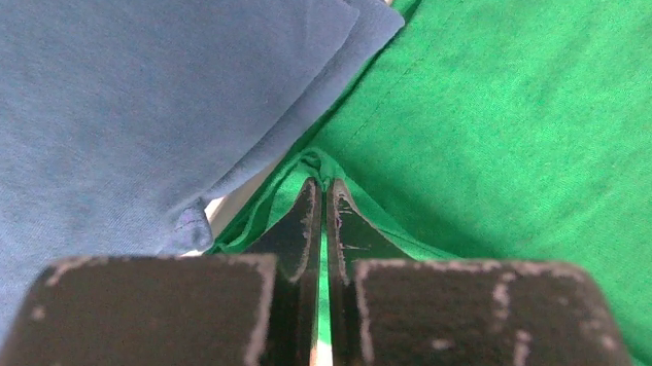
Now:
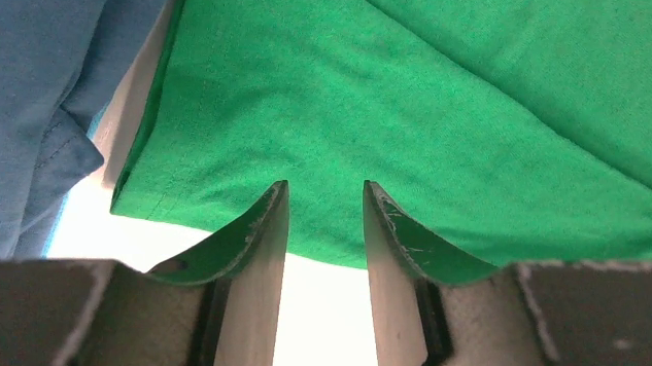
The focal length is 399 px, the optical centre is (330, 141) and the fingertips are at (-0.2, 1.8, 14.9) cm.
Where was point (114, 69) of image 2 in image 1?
[248, 173]
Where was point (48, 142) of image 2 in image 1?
[179, 219]
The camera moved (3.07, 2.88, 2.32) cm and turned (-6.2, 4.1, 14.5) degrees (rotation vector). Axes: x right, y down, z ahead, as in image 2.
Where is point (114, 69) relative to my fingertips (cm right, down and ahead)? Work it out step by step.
In image 1: (248, 173)
Lens distortion: small
Without the rotation = (248, 173) rotated by (6.2, -4.1, -14.5) degrees = (224, 154)
Parallax in x = 224 − 114 = 110 px
Pixels from centre = 224 − 330 = -106 px
Depth = (focal length × move right − pixels from centre × move ahead) ÷ parallax = (399 × 3.07 − (-106) × 2.32) ÷ 110 = (1224.93 − (-245.92)) ÷ 110 = 1470.85 ÷ 110 = 13.4 cm
Right of the camera = (x − centre x) × depth ÷ focal length = (114 − 330) × 13.4 ÷ 399 = -7.3 cm
Down from the camera = (y − centre y) × depth ÷ focal length = (69 − 141) × 13.4 ÷ 399 = -2.4 cm
Offset = (right, down, depth) − fingertips = (-7.3, -2.4, 13.4) − (-0.2, 1.8, 14.9) = (-7.1, -4.2, -1.5) cm
Is that point where the fingertips would close? no
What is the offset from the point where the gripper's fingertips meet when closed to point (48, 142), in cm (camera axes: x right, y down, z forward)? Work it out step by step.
In image 1: (179, 219)
Lens distortion: small
Without the rotation = (179, 219) rotated by (6.2, -4.1, -14.5) degrees = (169, 216)
Parallax in x = 169 − 48 = 121 px
Pixels from centre = 169 − 330 = -161 px
Depth = (focal length × move right − pixels from centre × move ahead) ÷ parallax = (399 × 3.07 − (-161) × 2.32) ÷ 121 = (1224.93 − (-373.52)) ÷ 121 = 1598.45 ÷ 121 = 13.2 cm
Right of the camera = (x − centre x) × depth ÷ focal length = (48 − 330) × 13.2 ÷ 399 = -9.3 cm
Down from the camera = (y − centre y) × depth ÷ focal length = (142 − 141) × 13.2 ÷ 399 = 0.0 cm
Offset = (right, down, depth) − fingertips = (-9.3, 0.0, 13.2) − (-0.2, 1.8, 14.9) = (-9.1, -1.8, -1.7) cm
Is that point where the fingertips would close? no
